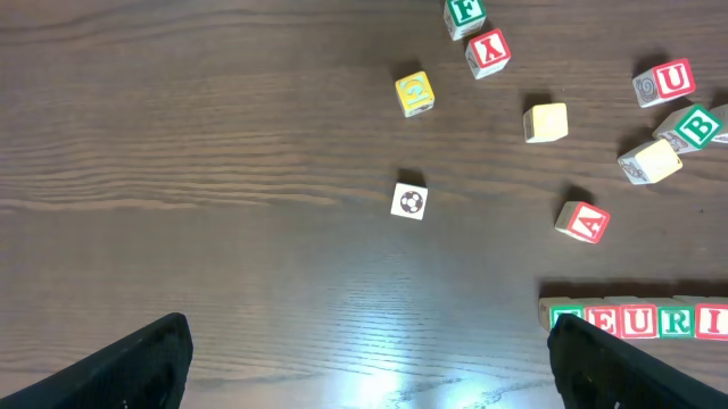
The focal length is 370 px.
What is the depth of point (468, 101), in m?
0.375
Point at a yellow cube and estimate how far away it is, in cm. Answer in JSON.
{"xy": [415, 94], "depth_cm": 35.1}
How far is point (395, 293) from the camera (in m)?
0.384
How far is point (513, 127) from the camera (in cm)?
37.0
